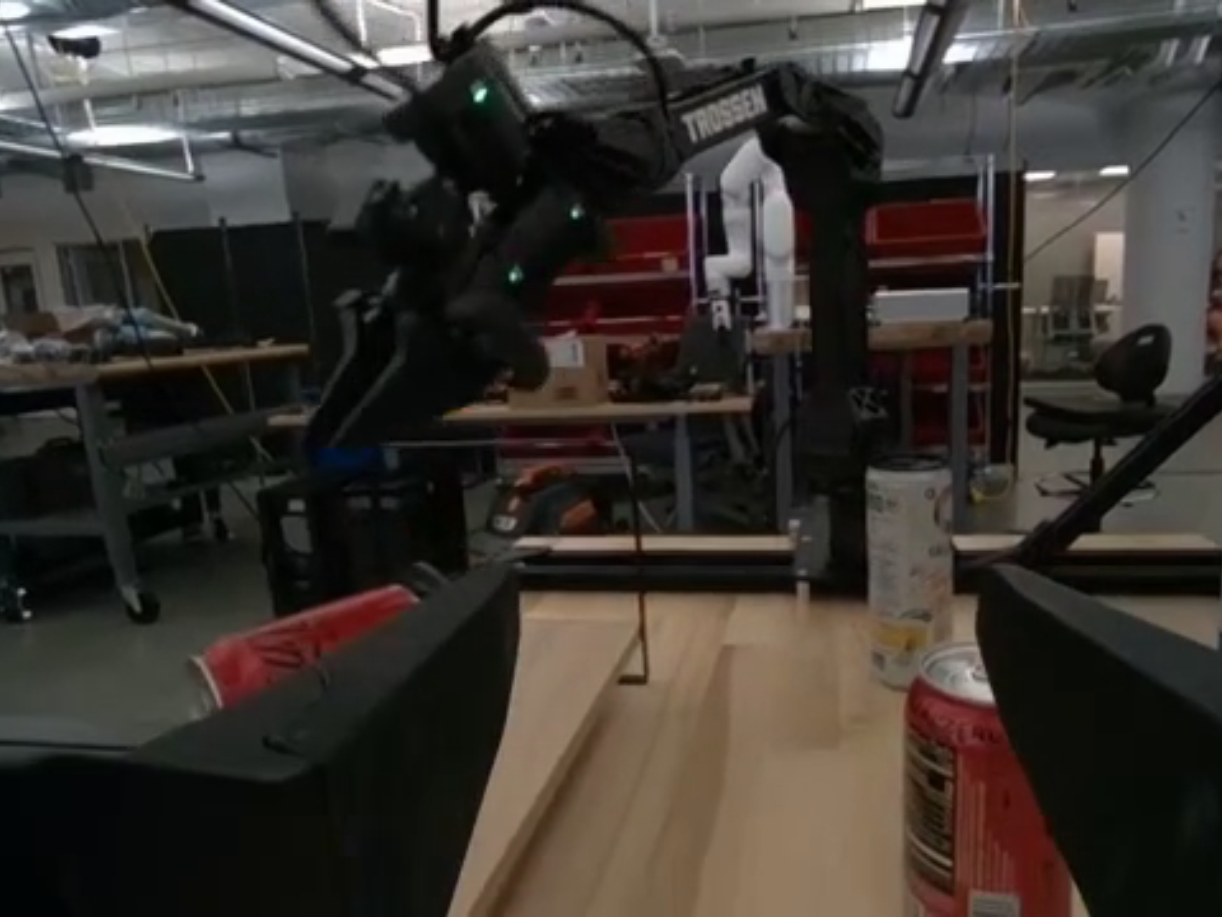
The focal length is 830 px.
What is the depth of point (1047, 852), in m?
0.303
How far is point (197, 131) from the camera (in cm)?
484.8
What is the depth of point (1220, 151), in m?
4.615
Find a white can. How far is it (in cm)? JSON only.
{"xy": [910, 482], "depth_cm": 53.1}
